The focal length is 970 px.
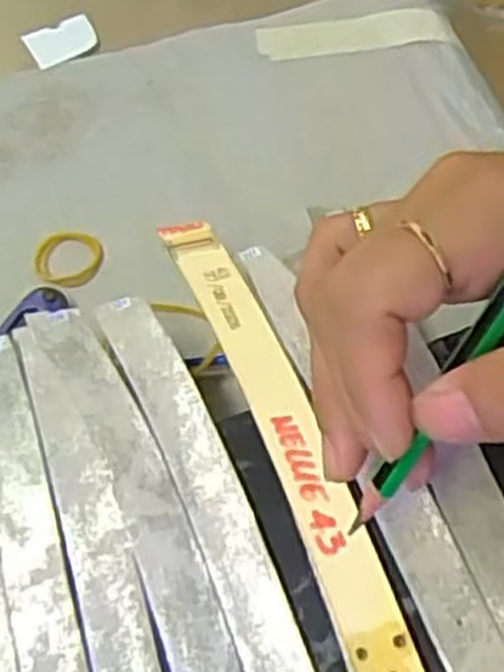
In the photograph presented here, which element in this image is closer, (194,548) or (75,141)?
(194,548)

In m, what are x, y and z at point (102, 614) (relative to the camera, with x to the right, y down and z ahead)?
(-0.043, 0.079, 0.279)

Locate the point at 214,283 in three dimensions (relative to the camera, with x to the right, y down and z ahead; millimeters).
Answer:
(-13, -18, 329)

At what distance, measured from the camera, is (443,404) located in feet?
0.722

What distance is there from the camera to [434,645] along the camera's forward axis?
27.5 cm

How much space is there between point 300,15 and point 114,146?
10.9 cm

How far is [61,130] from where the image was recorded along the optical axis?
416 millimetres

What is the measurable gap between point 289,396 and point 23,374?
9.0 cm

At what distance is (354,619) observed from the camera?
0.901 feet

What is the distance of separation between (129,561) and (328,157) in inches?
7.96

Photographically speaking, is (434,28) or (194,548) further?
(434,28)

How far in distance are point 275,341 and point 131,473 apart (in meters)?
0.061

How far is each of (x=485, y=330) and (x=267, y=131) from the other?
0.221 metres

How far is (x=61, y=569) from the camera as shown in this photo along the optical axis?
284 millimetres

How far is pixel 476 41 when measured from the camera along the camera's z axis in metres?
0.580

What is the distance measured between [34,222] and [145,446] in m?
0.136

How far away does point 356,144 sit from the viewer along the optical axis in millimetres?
412

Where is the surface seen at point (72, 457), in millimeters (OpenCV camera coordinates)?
(-56, 38, 302)

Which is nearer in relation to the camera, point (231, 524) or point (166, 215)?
point (231, 524)

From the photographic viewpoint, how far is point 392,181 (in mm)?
407

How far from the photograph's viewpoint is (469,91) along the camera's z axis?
0.420 m
